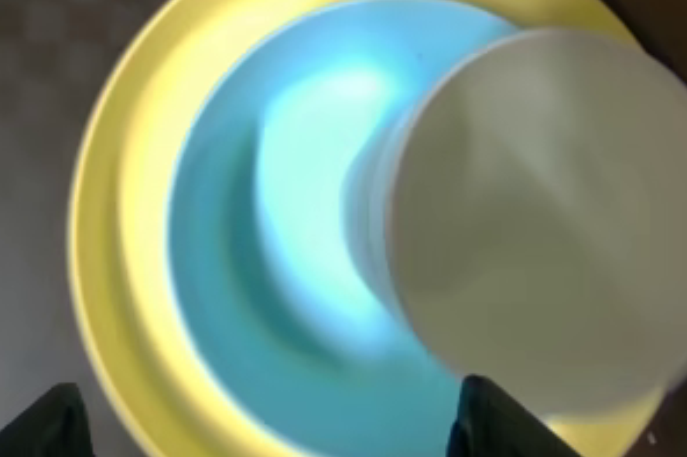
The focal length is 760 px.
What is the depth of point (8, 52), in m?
0.23
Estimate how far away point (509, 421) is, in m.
0.08
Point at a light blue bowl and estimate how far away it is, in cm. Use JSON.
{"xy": [319, 360], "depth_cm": 23.3}
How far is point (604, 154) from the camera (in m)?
0.15
